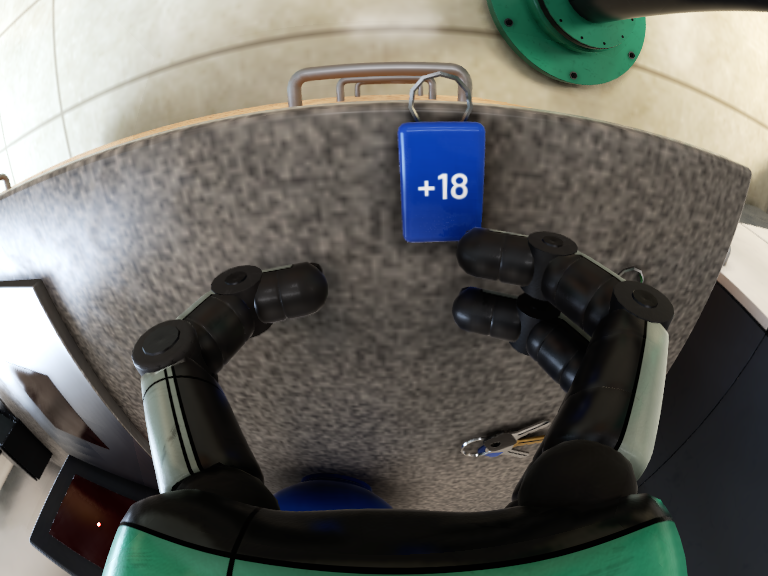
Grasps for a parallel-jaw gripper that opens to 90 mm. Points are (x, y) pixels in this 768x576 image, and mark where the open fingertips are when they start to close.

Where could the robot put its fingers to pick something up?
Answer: [[492, 422], [519, 442]]

